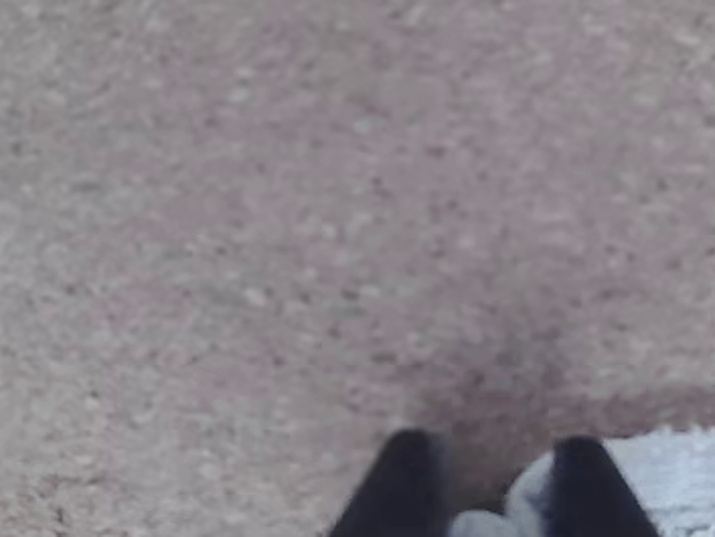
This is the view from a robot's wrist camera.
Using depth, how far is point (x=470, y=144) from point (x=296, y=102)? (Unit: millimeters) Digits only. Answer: 15
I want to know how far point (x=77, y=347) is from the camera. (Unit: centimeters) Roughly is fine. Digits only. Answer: 10
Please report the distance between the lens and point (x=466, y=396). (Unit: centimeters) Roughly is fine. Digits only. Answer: 10
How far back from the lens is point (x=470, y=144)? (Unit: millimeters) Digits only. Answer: 94
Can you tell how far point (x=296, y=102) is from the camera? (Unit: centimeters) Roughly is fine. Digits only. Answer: 9
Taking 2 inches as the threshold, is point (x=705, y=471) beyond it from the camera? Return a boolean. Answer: True
